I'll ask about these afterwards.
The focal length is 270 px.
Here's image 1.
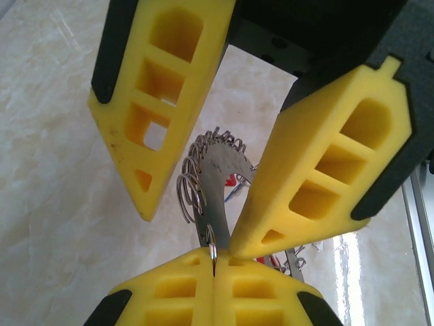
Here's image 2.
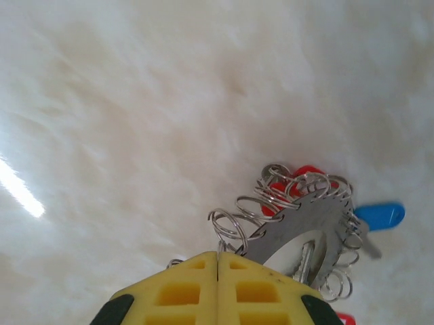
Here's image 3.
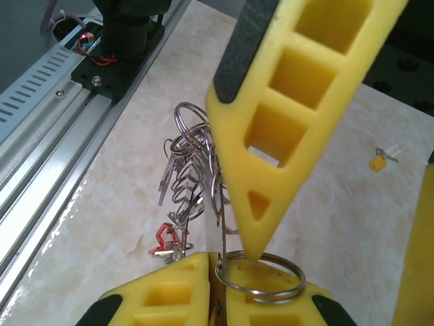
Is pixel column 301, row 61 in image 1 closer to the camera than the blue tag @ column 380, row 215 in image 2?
Yes
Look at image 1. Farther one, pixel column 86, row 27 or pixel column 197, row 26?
Pixel column 86, row 27
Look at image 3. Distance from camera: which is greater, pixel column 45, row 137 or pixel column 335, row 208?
Pixel column 335, row 208
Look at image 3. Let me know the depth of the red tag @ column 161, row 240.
28.1 cm
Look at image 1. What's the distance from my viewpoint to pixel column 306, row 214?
7.8 cm
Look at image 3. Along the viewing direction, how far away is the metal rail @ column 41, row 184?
27.8 cm
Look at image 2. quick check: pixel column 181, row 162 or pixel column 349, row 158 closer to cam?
Pixel column 181, row 162
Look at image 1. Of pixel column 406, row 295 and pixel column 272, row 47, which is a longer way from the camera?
Pixel column 406, row 295
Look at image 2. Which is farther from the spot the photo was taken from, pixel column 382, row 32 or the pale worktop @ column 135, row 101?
Pixel column 382, row 32
